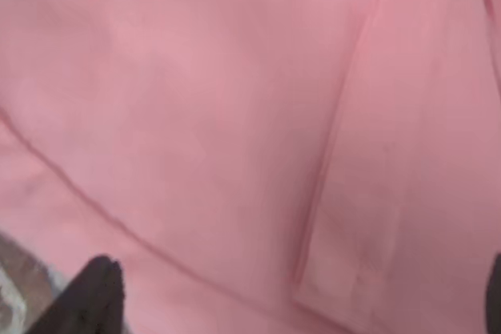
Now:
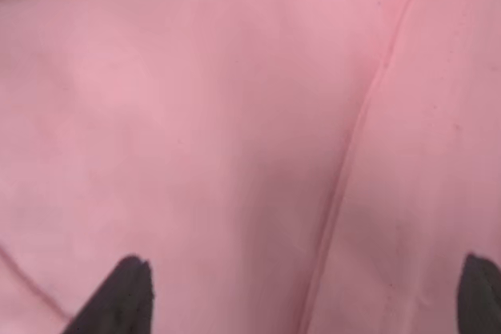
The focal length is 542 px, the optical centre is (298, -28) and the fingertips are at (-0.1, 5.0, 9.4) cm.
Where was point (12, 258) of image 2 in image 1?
[66, 175]
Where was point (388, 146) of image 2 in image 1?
[376, 82]
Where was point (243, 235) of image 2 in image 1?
[255, 157]
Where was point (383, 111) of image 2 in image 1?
[372, 54]
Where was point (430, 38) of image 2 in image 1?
out of view
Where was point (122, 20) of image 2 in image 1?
out of view
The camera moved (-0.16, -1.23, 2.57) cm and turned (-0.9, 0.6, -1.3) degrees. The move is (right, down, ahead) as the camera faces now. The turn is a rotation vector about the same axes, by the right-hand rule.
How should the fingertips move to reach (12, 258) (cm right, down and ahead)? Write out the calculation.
In image 1: (66, 175)
Lens distortion: small
Corrected for the turn = (66, 175) rotated by (0.9, -0.6, 1.3) degrees = (56, 161)
Shift in y = 161 − 258 = -97 px
Pixels from centre = 161 − (-28) = 189 px
Depth = (focal length × move down − pixels from centre × move ahead) / shift = (542 × (-1.23) − 189 × 2.57) / (-97) = (-666.66 − 485.73) / (-97) = -1152.39 / (-97) = 11.9 cm
Right of the camera ≈ -6.3 cm
Down from the camera ≈ 5.9 cm
From the fingertips = (right, down, depth) − fingertips = (-6.3, 5.9, 11.9) − (-0.1, 5.0, 9.4) = (-6.2, 0.9, 2.5) cm
Would closing now pinch that exact spot? no
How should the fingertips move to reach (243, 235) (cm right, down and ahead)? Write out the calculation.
In image 1: (255, 157)
Lens distortion: small
Corrected for the turn = (255, 157) rotated by (0.9, -0.6, 1.3) degrees = (245, 147)
Shift in y = 147 − 235 = -88 px
Pixels from centre = 147 − (-28) = 175 px
Depth = (focal length × move down − pixels from centre × move ahead) / shift = (542 × (-1.23) − 175 × 2.57) / (-88) = (-666.66 − 449.75) / (-88) = -1116.41 / (-88) = 12.7 cm
Right of the camera ≈ -1.3 cm
Down from the camera ≈ 5.8 cm
From the fingertips = (right, down, depth) − fingertips = (-1.3, 5.8, 12.7) − (-0.1, 5.0, 9.4) = (-1.2, 0.8, 3.3) cm
Would closing now pinch that exact spot? no
